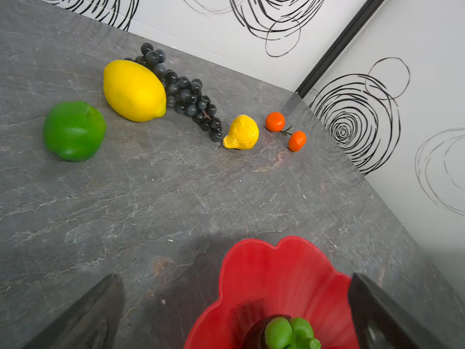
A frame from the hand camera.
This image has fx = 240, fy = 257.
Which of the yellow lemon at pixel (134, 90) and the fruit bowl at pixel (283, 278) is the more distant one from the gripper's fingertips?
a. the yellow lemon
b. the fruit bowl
a. the yellow lemon
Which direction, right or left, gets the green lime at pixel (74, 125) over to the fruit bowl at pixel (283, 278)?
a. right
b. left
a. right
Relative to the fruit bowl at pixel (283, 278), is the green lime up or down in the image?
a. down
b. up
b. up
